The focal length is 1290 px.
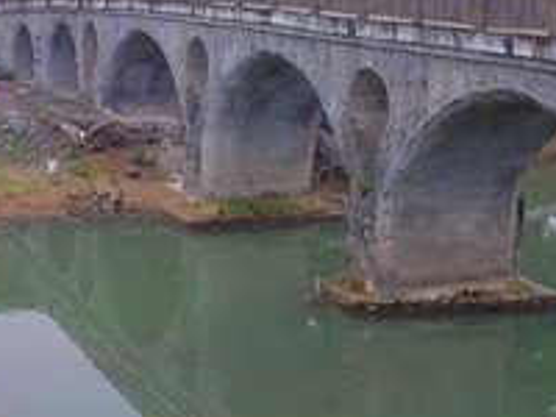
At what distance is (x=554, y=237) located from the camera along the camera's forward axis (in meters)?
38.1

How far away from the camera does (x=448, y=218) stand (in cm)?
2921

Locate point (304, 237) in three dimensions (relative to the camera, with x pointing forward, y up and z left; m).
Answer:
(36.92, -0.82, -0.72)

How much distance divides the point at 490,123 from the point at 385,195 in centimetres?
288

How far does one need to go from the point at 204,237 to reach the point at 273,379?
1098cm

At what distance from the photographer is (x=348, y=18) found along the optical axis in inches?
1129

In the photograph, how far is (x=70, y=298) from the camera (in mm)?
31185

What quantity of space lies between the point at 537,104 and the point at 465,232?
631 cm

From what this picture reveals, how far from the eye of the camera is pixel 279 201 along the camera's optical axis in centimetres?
3814

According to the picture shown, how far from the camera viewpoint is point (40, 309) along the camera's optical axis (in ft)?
98.8

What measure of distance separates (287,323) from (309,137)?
10439 millimetres

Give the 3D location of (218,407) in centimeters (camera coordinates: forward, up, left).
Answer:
(2427, -372, 113)

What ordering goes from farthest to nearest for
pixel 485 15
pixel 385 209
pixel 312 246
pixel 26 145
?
pixel 26 145, pixel 312 246, pixel 385 209, pixel 485 15

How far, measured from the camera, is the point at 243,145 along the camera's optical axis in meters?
37.8

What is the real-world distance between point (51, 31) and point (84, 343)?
26.3 m

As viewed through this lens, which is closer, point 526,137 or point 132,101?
point 526,137

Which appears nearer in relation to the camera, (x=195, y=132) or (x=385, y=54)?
(x=385, y=54)

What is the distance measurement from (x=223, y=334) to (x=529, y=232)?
13.4 meters

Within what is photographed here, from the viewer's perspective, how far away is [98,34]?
4674 cm

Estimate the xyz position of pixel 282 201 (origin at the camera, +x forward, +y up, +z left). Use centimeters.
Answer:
(3821, 21, -10)

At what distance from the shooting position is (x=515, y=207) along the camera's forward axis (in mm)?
29875

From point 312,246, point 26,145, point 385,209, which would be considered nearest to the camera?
point 385,209
